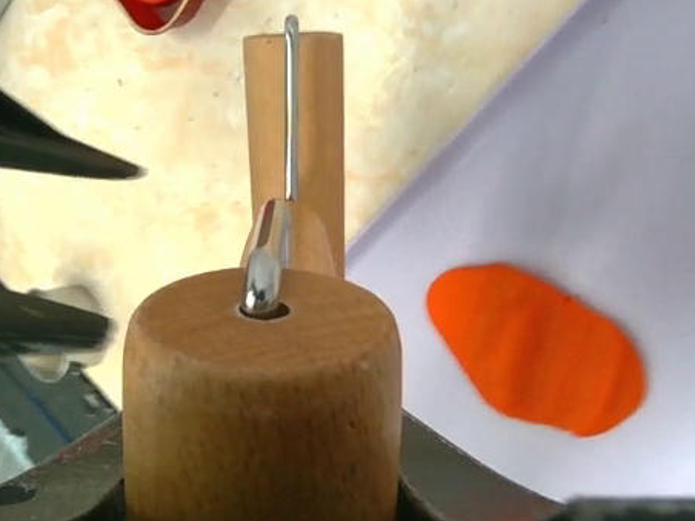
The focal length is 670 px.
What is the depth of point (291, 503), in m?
0.069
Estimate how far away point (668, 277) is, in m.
0.270
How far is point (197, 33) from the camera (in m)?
0.411
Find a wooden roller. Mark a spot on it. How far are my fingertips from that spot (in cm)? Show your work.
Where the fingertips would meet: pixel (268, 365), depth: about 14.9 cm
Wooden roller: pixel (260, 398), depth: about 6.7 cm
Forward = object depth - fingertip depth = 6.7 - 14.9 = -8.2 cm
Right of the fingertips: about 0.1 cm
Down from the fingertips: about -0.8 cm
Straight-line distance = sqrt(forward^2 + right^2 + down^2) = sqrt((-8.2)^2 + 0.1^2 + (-0.8)^2) = 8.2 cm
